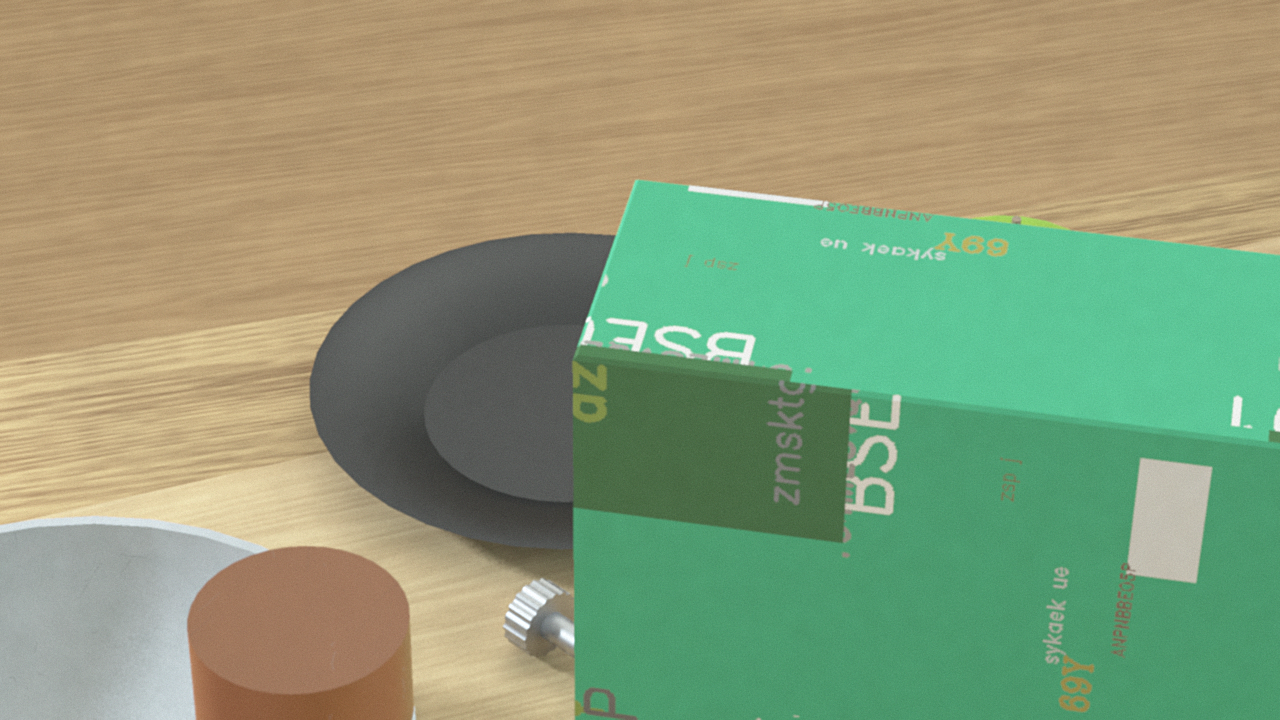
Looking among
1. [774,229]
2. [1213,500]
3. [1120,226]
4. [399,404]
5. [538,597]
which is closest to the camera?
[1213,500]

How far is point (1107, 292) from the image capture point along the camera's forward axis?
2.172 feet

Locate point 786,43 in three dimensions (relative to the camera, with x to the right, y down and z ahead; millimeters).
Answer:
(120, -259, 2833)

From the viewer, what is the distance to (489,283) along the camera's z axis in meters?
1.015

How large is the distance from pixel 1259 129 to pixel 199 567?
196.9 centimetres

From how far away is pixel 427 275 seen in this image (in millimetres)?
1014

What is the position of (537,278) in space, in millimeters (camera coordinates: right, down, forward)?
(-30, -24, 1018)

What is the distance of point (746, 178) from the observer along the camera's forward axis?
267.8cm

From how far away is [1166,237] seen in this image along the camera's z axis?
3.471ft

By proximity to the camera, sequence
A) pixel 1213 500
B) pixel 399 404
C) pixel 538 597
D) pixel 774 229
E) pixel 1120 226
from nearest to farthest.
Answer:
pixel 1213 500
pixel 774 229
pixel 538 597
pixel 399 404
pixel 1120 226

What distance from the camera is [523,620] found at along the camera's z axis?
35.14 inches

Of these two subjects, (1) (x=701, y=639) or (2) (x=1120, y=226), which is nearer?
(1) (x=701, y=639)

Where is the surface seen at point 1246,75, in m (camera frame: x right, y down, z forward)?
(0.491, -0.230, 2.800)

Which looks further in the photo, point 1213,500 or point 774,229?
point 774,229

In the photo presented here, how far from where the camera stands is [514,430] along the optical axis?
97.2 centimetres

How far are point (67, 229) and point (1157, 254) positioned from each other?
2018 millimetres

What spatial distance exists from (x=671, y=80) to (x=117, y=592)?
1933 millimetres

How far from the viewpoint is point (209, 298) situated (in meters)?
2.548

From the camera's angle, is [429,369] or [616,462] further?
[429,369]

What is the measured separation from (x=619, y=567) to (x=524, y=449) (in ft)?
0.960

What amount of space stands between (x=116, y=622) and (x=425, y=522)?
0.090 metres

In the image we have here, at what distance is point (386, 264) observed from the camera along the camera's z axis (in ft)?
8.478

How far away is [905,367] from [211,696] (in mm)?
215
